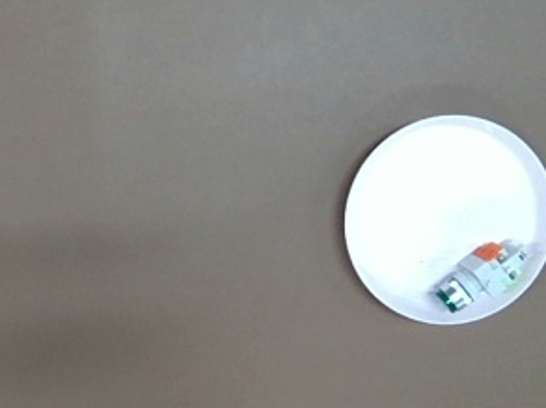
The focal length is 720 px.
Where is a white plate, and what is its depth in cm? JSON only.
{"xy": [453, 183], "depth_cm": 64.0}
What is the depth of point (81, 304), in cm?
65.8
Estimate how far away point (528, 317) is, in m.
0.656
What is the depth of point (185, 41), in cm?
63.2
